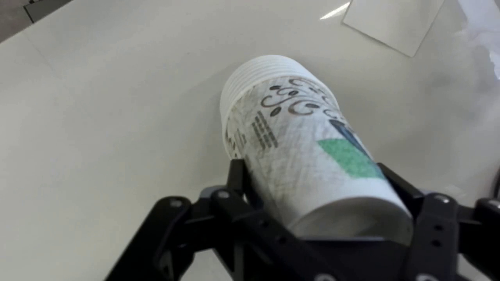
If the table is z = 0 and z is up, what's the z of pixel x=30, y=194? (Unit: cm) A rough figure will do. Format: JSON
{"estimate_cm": 0}
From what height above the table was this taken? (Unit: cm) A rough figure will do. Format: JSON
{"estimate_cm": 27}
